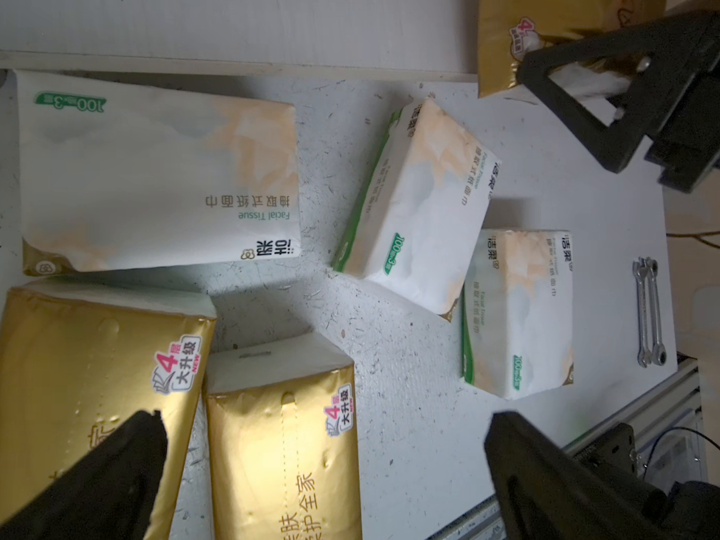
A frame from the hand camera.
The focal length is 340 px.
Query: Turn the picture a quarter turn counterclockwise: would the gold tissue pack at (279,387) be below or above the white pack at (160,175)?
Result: above
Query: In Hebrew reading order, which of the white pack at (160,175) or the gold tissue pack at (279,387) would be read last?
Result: the white pack
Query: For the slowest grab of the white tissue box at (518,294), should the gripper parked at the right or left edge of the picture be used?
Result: left
